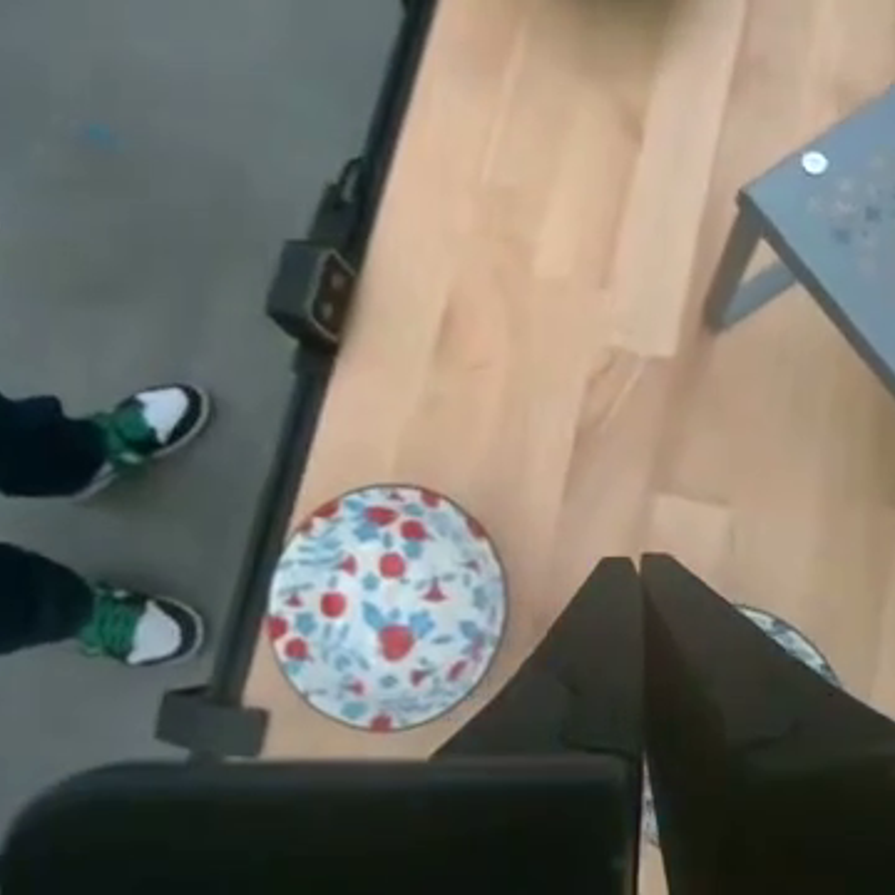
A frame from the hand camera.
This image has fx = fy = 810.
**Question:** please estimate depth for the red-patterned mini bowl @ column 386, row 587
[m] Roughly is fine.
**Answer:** about 0.44m

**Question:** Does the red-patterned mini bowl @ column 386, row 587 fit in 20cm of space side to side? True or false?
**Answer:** true

